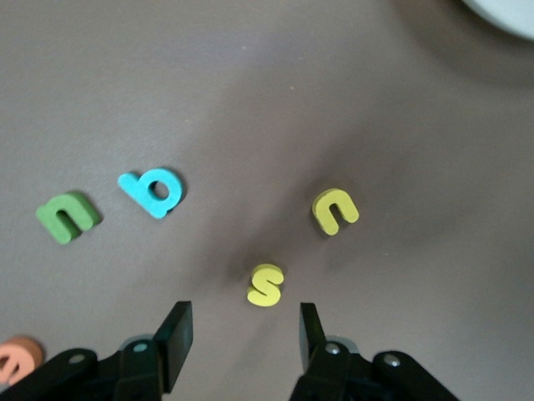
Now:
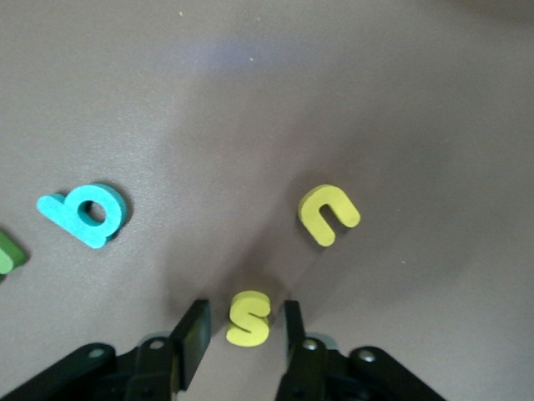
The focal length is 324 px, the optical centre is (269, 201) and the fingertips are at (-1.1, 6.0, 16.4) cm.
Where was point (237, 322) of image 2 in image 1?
[257, 286]
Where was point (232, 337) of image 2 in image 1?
[252, 297]
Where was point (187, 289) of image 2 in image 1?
[220, 258]
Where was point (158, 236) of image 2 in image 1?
[202, 213]
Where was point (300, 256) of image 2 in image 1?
[310, 241]
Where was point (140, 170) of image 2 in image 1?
[193, 159]
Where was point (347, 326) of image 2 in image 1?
[339, 300]
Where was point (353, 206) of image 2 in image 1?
[354, 207]
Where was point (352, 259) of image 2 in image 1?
[349, 247]
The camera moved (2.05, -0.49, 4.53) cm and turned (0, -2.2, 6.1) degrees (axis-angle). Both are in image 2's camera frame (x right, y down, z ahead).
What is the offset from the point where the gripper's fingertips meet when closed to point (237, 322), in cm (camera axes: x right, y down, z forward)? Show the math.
Same point in image 1: (257, 286)
Lens distortion: small
Without the rotation = (257, 286) rotated by (0, 2.2, -6.1) degrees = (279, 286)
Disparity in x = 279 − 237 = 42 px
Pixels from centre = 279 − 269 = 10 px
Depth = (focal length × move right − pixels from centre × move ahead) ÷ disparity = (324 × 2.05 − 10 × 4.53) ÷ 42 = (664.2 − 45.3) ÷ 42 = 618.9 ÷ 42 = 14.7 cm
Right of the camera = (x − centre x) × depth ÷ focal length = (237 − 269) × 14.7 ÷ 324 = -1.5 cm
Down from the camera = (y − centre y) × depth ÷ focal length = (322 − 201) × 14.7 ÷ 324 = 5.5 cm
Offset = (right, down, depth) − fingertips = (-1.5, 5.5, 14.7) − (-1.1, 6.0, 16.4) = (-0.4, -0.5, -1.7) cm
Between the fingers? yes
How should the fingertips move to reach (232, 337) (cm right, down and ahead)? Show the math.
Same point in image 1: (252, 297)
Lens distortion: small
Without the rotation = (252, 297) rotated by (0, 2.2, -6.1) degrees = (275, 298)
Disparity in x = 275 − 232 = 43 px
Pixels from centre = 275 − 269 = 6 px
Depth = (focal length × move right − pixels from centre × move ahead) ÷ disparity = (324 × 2.05 − 6 × 4.53) ÷ 43 = (664.2 − 27.18) ÷ 43 = 637.02 ÷ 43 = 14.8 cm
Right of the camera = (x − centre x) × depth ÷ focal length = (232 − 269) × 14.8 ÷ 324 = -1.7 cm
Down from the camera = (y − centre y) × depth ÷ focal length = (337 − 201) × 14.8 ÷ 324 = 6.2 cm
Offset = (right, down, depth) − fingertips = (-1.7, 6.2, 14.8) − (-1.1, 6.0, 16.4) = (-0.6, 0.2, -1.6) cm
Between the fingers? yes
